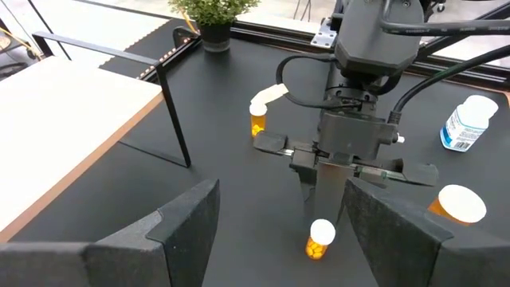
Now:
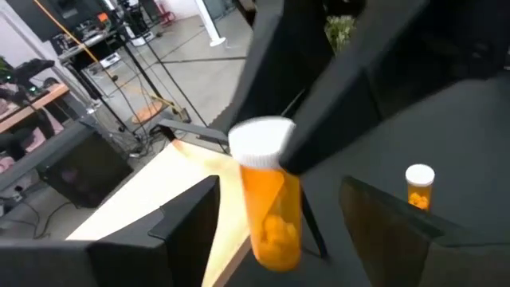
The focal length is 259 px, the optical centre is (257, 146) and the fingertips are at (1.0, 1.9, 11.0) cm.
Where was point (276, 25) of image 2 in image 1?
out of view
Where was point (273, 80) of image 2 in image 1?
out of view
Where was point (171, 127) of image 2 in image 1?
[52, 42]
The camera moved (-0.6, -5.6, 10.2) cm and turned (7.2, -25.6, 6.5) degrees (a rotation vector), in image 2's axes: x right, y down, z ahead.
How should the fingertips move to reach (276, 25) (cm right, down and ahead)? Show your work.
Same point in image 1: out of view, so can't triangulate
Depth by eye: about 10.3 cm
Right of the camera = (x - centre x) * depth / focal length = (276 - 257) * 10.3 / 259 = 0.8 cm
Down from the camera = (y - centre y) * depth / focal length = (25 - 146) * 10.3 / 259 = -4.8 cm
Offset = (right, down, depth) - fingertips = (0.8, -4.8, 10.3) - (1.0, 1.9, 11.0) = (-0.2, -6.7, -0.7) cm
Between the fingers? no
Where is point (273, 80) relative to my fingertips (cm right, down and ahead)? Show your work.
Same point in image 1: out of view, so can't triangulate
Depth by eye: about 10.8 cm
Right of the camera = (x - centre x) * depth / focal length = (273 - 257) * 10.8 / 259 = 0.7 cm
Down from the camera = (y - centre y) * depth / focal length = (80 - 146) * 10.8 / 259 = -2.8 cm
Offset = (right, down, depth) - fingertips = (0.7, -2.8, 10.8) - (1.0, 1.9, 11.0) = (-0.3, -4.7, -0.2) cm
Between the fingers? no
